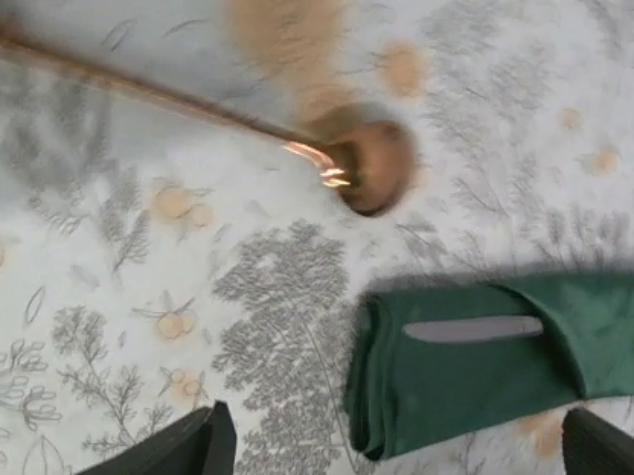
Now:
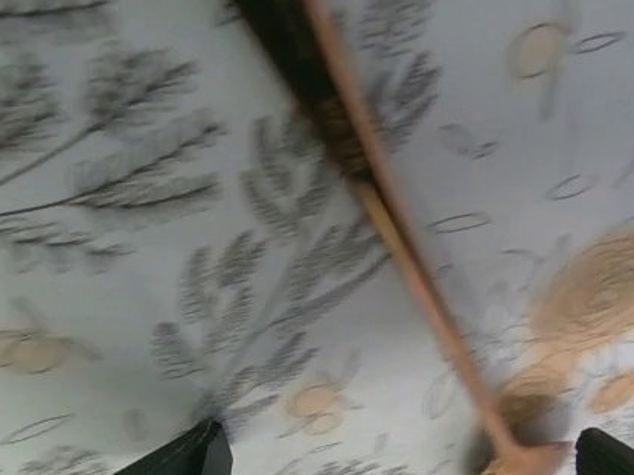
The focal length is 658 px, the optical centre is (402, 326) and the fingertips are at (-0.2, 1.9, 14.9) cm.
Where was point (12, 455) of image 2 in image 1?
[40, 330]
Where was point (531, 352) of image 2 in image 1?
[283, 82]
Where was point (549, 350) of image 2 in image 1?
[294, 73]
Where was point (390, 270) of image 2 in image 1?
[114, 90]
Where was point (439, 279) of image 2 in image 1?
[151, 76]
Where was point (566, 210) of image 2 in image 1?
out of view
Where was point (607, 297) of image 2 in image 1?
[285, 11]
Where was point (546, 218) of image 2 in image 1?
out of view
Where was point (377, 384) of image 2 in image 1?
[202, 167]
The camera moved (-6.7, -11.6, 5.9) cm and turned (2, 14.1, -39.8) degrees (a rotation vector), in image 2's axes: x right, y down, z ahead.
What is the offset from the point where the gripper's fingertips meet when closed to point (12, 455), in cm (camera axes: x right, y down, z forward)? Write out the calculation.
Same point in image 1: (40, 330)
Lens distortion: small
Without the rotation = (40, 330) rotated by (-2, -14.1, 39.8) degrees = (-97, 21)
Parallax in y = 21 - 455 = -434 px
Pixels from centre = 21 - 326 = -305 px
Depth = (focal length × move down - pixels from centre × move ahead) / parallax = (658 × (-11.6) - (-305) × 5.9) / (-434) = (-7632.8 - (-1799.5)) / (-434) = -5833.3 / (-434) = 13.4 cm
Right of the camera = (x - centre x) × depth / focal length = (12 - 402) × 13.4 / 658 = -7.9 cm
Down from the camera = (y - centre y) × depth / focal length = (455 - 326) × 13.4 / 658 = 2.6 cm
Offset = (right, down, depth) - fingertips = (-7.9, 2.6, 13.4) - (-0.2, 1.9, 14.9) = (-7.7, 0.7, -1.5) cm
Between the fingers? no
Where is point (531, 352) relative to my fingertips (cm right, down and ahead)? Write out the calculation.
Same point in image 1: (283, 82)
Lens distortion: small
Without the rotation = (283, 82) rotated by (-2, -14.1, 39.8) degrees = (310, 22)
Parallax in y = 22 - 352 = -330 px
Pixels from centre = 22 - 326 = -304 px
Depth = (focal length × move down - pixels from centre × move ahead) / parallax = (658 × (-11.6) - (-304) × 5.9) / (-330) = (-7632.8 - (-1793.6)) / (-330) = -5839.2 / (-330) = 17.7 cm
Right of the camera = (x - centre x) × depth / focal length = (531 - 402) × 17.7 / 658 = 3.5 cm
Down from the camera = (y - centre y) × depth / focal length = (352 - 326) × 17.7 / 658 = 0.7 cm
Offset = (right, down, depth) - fingertips = (3.5, 0.7, 17.7) - (-0.2, 1.9, 14.9) = (3.7, -1.2, 2.8) cm
Between the fingers? no
